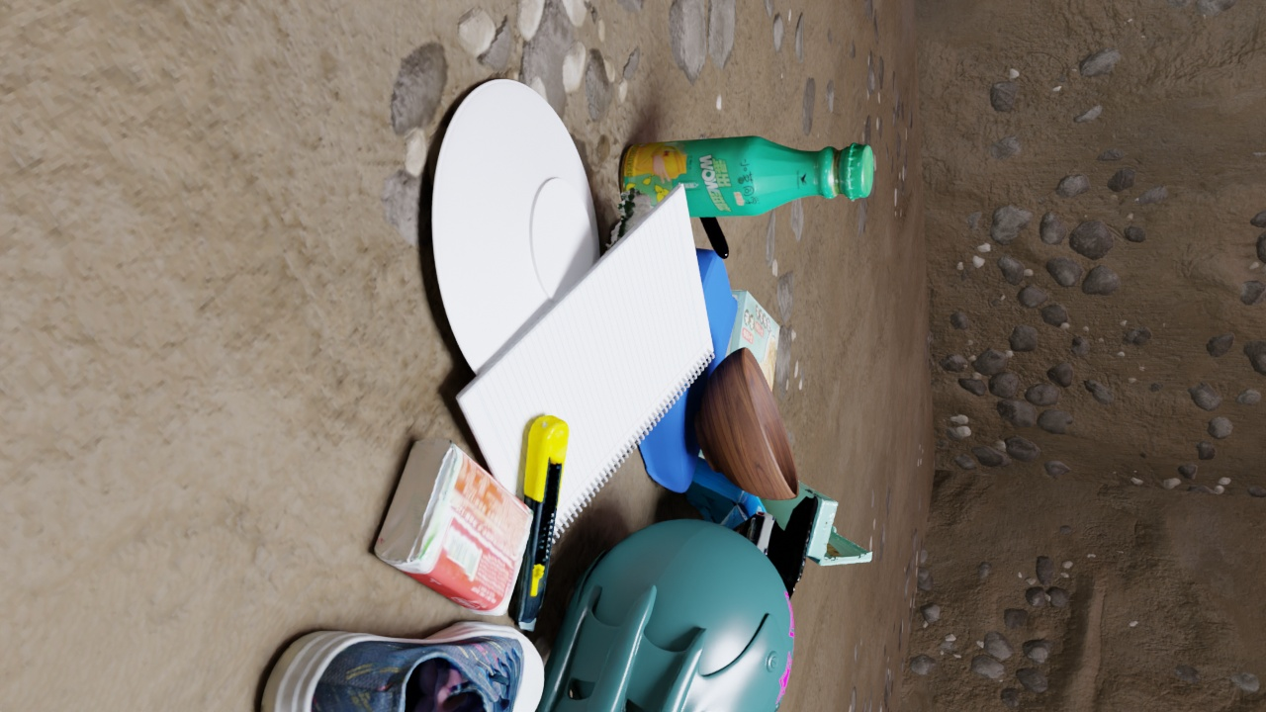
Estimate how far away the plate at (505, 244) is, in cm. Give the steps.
Edges: (483, 82), (531, 322)
True size parallel to the image plane ≈ 17.2 cm
Size in the image = √((531 - 483)² + (322 - 82)²) = 245 px
Focal length ≈ 910 px
Depth = focal length · true size / size in the image = 910 · 17.2 / 245 = 63.9 cm
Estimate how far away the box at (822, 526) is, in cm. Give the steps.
Edges: (799, 484), (857, 563)
True size parallel to the image plane ≈ 11.6 cm
Size in the image = √((857 - 799)² + (563 - 484)²) = 98 px
Depth = focal length · true size / size in the image = 910 · 11.6 / 98 = 107.7 cm
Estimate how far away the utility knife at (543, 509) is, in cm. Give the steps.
Edges: (550, 415), (520, 629)
True size parallel to the image plane ≈ 15.3 cm
Size in the image = √((550 - 520)² + (629 - 415)²) = 216 px
Depth = focal length · true size / size in the image = 910 · 15.3 / 216 = 64.5 cm
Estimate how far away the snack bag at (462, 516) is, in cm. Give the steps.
Edges: (482, 467), (434, 591)
True size parallel to the image plane ≈ 8.3 cm
Size in the image = √((482 - 434)² + (591 - 467)²) = 133 px
Depth = focal length · true size / size in the image = 910 · 8.3 / 133 = 56.8 cm
